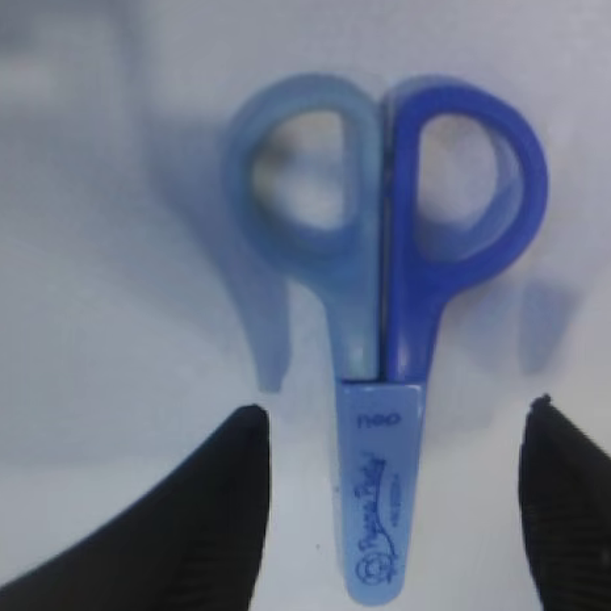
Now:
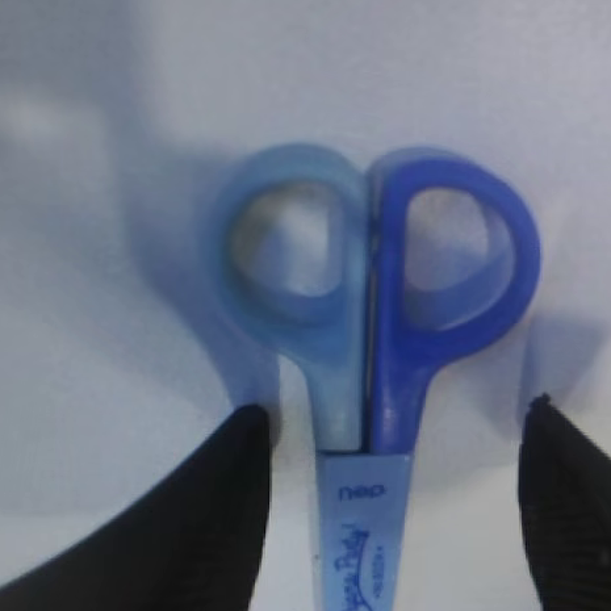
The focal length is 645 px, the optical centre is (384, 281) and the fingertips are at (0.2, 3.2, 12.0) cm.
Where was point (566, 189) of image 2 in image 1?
[571, 116]
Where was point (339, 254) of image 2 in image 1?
[355, 184]
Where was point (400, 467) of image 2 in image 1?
[414, 397]
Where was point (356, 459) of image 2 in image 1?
[373, 388]
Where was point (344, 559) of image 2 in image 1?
[363, 487]
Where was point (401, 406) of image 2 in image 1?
[415, 336]
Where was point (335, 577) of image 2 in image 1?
[355, 506]
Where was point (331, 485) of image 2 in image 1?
[350, 413]
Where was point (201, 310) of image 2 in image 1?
[223, 242]
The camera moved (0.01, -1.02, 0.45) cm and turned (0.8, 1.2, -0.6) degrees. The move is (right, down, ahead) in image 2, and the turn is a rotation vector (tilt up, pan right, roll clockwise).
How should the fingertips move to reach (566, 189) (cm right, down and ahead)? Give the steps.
In image 1: (571, 116)
Lens distortion: small
With the camera's turn undone = (571, 116) rotated by (-0.8, -1.2, 0.6) degrees = (557, 128)
Disparity in y = 128 − 189 = -61 px
Pixels from centre = 128 − 281 = -153 px
Depth = (focal length × move down − pixels from centre × move ahead) ÷ disparity = (645 × (-1.02) − (-153) × 0.45) ÷ (-61) = (-657.9 − (-68.85)) ÷ (-61) = -589.05 ÷ (-61) = 9.7 cm
Right of the camera = (x − centre x) × depth ÷ focal length = (566 − 384) × 9.7 ÷ 645 = 2.7 cm
Down from the camera = (y − centre y) × depth ÷ focal length = (189 − 281) × 9.7 ÷ 645 = -1.4 cm
From the fingertips = (right, down, depth) − fingertips = (2.7, -1.4, 9.7) − (0.2, 3.2, 12.0) = (2.5, -4.6, -2.3) cm
Would the fingertips close on that exact spot? no
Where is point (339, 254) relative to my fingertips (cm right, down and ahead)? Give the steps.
In image 1: (355, 184)
Lens distortion: small
With the camera's turn undone = (355, 184) rotated by (-0.8, -1.2, 0.6) degrees = (342, 193)
Disparity in y = 193 − 254 = -61 px
Pixels from centre = 193 − 281 = -88 px
Depth = (focal length × move down − pixels from centre × move ahead) ÷ disparity = (645 × (-1.02) − (-88) × 0.45) ÷ (-61) = (-657.9 − (-39.6)) ÷ (-61) = -618.3 ÷ (-61) = 10.1 cm
Right of the camera = (x − centre x) × depth ÷ focal length = (339 − 384) × 10.1 ÷ 645 = -0.7 cm
Down from the camera = (y − centre y) × depth ÷ focal length = (254 − 281) × 10.1 ÷ 645 = -0.4 cm
From the fingertips = (right, down, depth) − fingertips = (-0.7, -0.4, 10.1) − (0.2, 3.2, 12.0) = (-0.9, -3.6, -1.9) cm
Would the fingertips close on that exact spot? no
